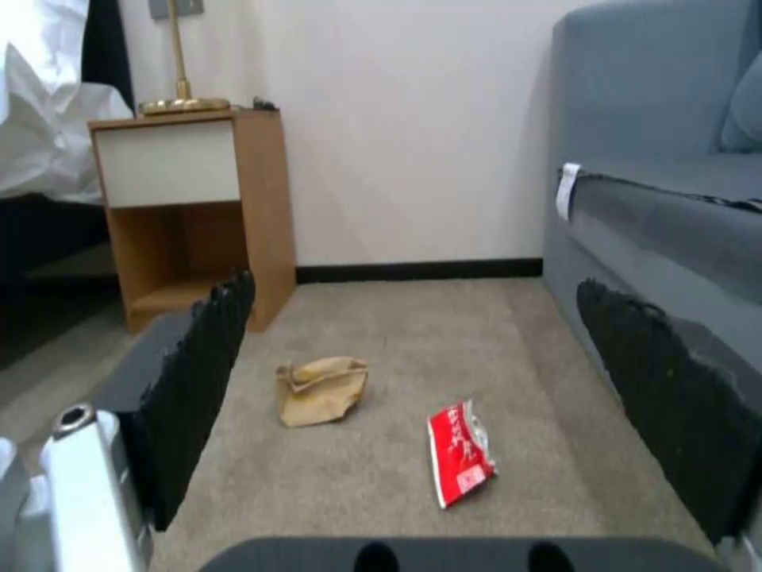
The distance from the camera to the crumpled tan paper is 747 mm.
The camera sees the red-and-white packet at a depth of 599 mm.
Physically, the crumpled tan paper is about 167 mm in length.
